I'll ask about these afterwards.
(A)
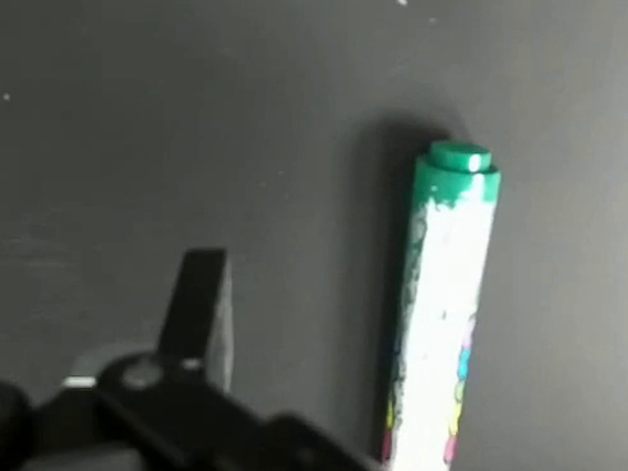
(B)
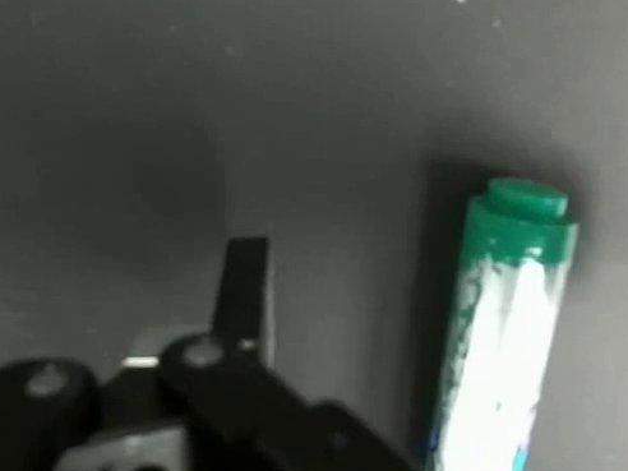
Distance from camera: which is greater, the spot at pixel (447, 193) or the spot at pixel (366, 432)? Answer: spot at pixel (447, 193)
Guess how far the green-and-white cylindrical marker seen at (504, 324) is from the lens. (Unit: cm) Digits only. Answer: 16.9
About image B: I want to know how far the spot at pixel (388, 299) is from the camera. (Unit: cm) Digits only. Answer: 18.7
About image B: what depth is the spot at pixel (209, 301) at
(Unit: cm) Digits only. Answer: 18.7
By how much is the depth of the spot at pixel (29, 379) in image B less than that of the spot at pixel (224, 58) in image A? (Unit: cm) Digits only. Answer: 11.0
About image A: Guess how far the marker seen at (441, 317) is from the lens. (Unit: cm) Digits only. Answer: 22.4
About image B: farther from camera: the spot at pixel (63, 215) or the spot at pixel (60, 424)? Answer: spot at pixel (63, 215)
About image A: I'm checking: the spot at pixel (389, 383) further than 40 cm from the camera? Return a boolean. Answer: false
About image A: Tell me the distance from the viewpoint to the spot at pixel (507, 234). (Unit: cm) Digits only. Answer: 23.8
